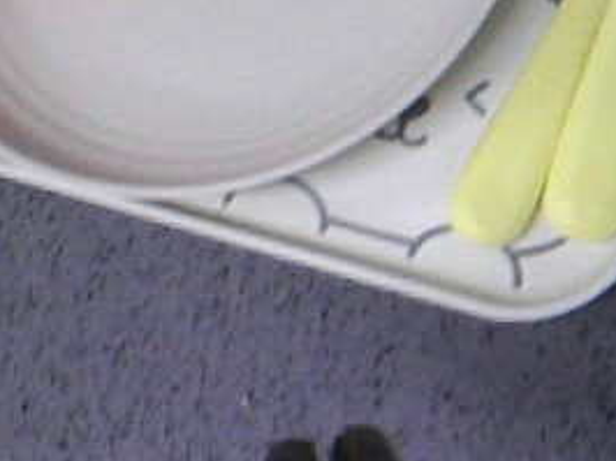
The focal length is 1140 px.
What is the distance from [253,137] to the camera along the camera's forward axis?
331 mm

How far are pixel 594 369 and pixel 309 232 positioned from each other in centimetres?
8.5

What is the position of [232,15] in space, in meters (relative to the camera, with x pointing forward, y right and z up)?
(0.339, -0.022, 0.064)

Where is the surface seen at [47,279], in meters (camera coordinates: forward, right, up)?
(0.340, -0.077, -0.014)

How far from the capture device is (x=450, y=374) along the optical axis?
310mm

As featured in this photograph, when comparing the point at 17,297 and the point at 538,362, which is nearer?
the point at 538,362

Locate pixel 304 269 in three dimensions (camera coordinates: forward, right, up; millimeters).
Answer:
(324, -1, -11)

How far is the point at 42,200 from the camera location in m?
0.345

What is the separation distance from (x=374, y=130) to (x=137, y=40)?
84 mm

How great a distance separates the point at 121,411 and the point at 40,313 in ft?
0.127

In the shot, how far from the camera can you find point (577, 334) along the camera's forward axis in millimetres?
305

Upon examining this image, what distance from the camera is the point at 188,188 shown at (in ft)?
1.044

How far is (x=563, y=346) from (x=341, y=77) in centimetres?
9.8

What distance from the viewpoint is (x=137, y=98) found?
0.341 meters

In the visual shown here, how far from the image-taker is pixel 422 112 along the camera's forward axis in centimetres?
32.1

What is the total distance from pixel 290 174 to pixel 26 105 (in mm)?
83

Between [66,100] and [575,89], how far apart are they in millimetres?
151

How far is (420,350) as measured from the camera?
313mm

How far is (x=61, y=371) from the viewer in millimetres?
335

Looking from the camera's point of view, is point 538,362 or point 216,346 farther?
point 216,346
